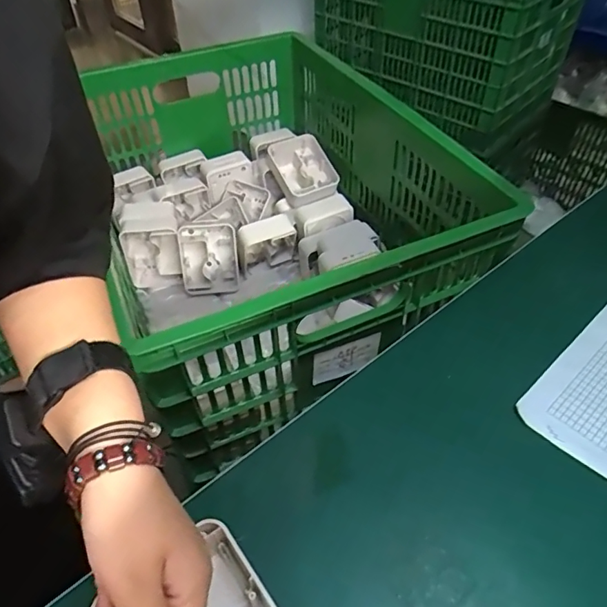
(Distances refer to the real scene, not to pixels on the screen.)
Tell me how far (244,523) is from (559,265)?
439 mm

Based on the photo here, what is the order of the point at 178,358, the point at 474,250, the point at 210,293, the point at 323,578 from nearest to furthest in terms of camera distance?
the point at 323,578
the point at 178,358
the point at 474,250
the point at 210,293

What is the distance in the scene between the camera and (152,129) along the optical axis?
97.6 centimetres

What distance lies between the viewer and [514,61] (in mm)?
1123

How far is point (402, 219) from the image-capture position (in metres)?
0.796

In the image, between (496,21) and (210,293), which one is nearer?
(210,293)

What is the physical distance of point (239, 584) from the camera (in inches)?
13.83

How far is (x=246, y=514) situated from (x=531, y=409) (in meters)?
0.263

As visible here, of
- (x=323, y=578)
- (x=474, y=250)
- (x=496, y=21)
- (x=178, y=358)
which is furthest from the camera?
(x=496, y=21)

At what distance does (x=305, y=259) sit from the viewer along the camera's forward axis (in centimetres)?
84.9

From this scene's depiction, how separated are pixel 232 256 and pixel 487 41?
859 mm

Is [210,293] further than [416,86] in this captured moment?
No

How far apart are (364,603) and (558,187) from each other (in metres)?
1.534

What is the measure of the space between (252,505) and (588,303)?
401 mm

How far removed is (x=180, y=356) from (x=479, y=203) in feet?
1.329

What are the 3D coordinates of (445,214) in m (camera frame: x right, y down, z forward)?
(0.197, -0.123, 0.681)

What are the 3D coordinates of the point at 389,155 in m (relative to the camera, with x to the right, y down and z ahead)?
(0.139, -0.239, 0.794)

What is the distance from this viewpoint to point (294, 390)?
0.576 meters

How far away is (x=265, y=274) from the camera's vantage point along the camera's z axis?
3.037ft

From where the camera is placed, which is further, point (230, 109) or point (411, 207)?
point (230, 109)

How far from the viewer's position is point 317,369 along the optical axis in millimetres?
574

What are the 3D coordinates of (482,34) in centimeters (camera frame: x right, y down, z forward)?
(43.9, -66.1, 120.4)

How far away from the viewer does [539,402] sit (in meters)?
0.440
